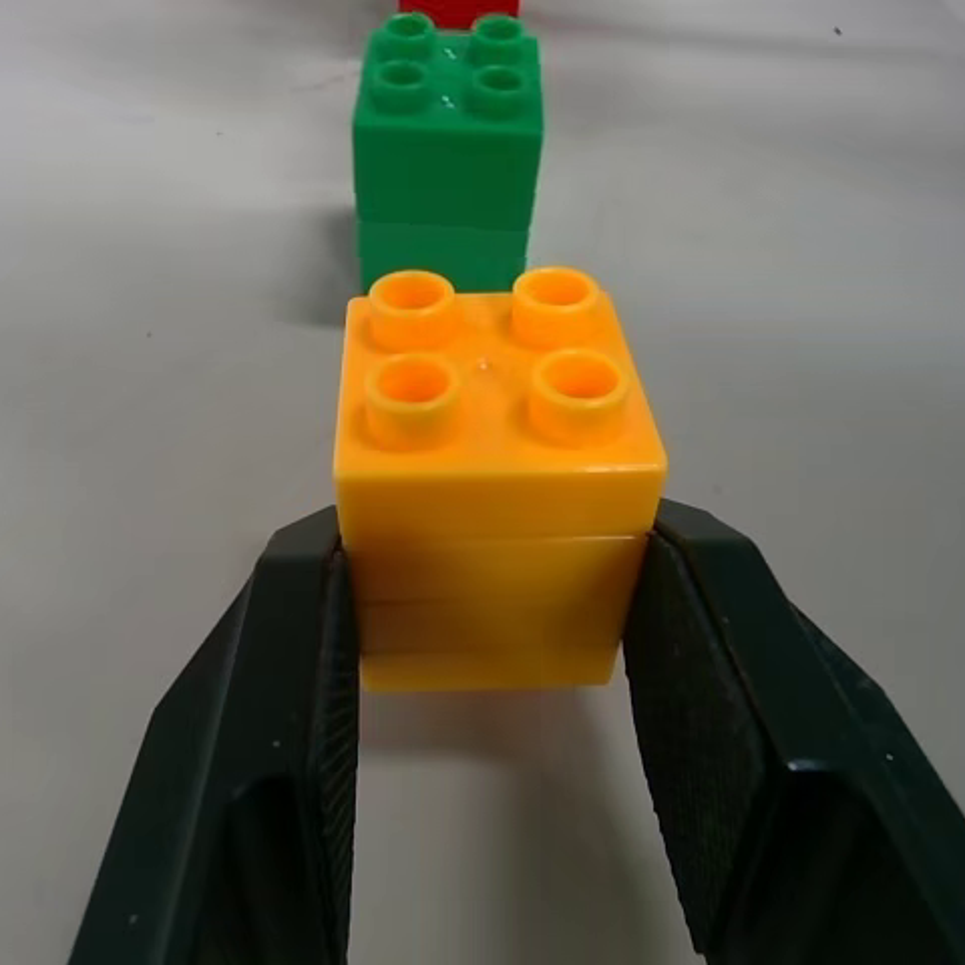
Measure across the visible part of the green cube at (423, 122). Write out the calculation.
Actual span ≈ 2.9 cm
Endpoints: (354, 122), (541, 122)
Span in the image = 541 - 354 = 187 px
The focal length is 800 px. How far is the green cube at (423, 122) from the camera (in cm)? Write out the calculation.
Distance from the camera = focal length · actual span / span in the image = 800 · 2.9 / 187 = 12.4 cm
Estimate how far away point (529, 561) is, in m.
0.084
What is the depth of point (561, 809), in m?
0.091
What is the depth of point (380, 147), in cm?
12.3
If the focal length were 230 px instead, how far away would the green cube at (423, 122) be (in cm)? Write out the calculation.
Distance from the camera = focal length · actual span / span in the image = 230 · 2.9 / 187 = 3.6 cm
